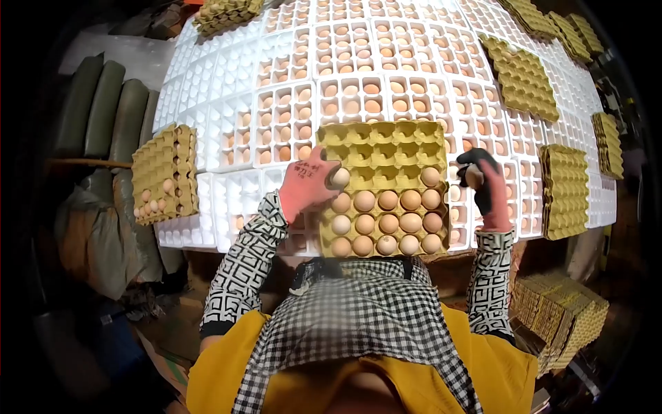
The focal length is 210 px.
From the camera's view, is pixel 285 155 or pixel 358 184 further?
pixel 285 155

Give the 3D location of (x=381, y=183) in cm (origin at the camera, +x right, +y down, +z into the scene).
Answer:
(10.2, -6.4, 43.9)

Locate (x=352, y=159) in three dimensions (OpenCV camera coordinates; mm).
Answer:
(43, -116, 447)

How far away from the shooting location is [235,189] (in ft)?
1.85

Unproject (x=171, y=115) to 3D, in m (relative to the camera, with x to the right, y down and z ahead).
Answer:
(-0.628, -0.378, 0.575)

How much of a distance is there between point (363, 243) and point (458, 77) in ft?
1.77

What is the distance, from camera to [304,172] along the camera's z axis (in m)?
0.36

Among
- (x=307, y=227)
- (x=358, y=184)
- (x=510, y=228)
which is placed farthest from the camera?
(x=307, y=227)

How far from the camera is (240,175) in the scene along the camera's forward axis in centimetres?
56.1

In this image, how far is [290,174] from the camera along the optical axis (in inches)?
14.25

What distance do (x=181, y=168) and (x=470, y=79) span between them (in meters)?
0.90

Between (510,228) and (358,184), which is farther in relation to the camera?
(358,184)

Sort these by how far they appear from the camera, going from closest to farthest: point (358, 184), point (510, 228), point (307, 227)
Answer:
point (510, 228)
point (358, 184)
point (307, 227)

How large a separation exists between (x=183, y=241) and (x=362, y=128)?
0.68 metres

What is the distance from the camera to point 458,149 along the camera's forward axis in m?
0.46

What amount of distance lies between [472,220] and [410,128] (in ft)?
0.95

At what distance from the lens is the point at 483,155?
0.859ft

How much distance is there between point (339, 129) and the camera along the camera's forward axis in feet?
1.42

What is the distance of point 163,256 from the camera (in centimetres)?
100.9

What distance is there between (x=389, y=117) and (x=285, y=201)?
0.34 meters

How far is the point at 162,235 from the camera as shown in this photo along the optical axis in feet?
2.08

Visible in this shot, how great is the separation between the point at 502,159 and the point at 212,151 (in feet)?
2.82
